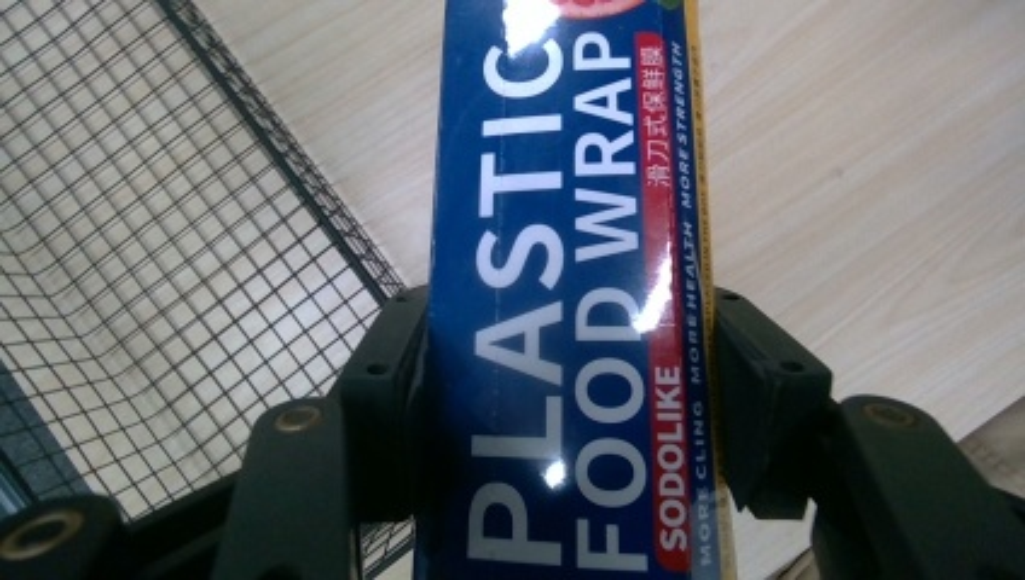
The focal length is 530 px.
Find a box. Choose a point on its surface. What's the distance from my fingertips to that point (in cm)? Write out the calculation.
Where the fingertips would meet: at (557, 325), depth ≈ 11.4 cm
Box: at (574, 494), depth ≈ 7.7 cm
Ahead = object depth − fingertip depth = 7.7 − 11.4 = -3.7 cm
Right of the fingertips ≈ -0.1 cm
Down from the fingertips ≈ 2.2 cm
Straight-line distance = √(ahead² + right² + down²) = √((-3.7)² + (-0.1)² + 2.2²) = 4.3 cm
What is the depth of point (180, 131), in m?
0.264
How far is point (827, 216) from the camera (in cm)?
27.1
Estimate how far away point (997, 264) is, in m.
0.272
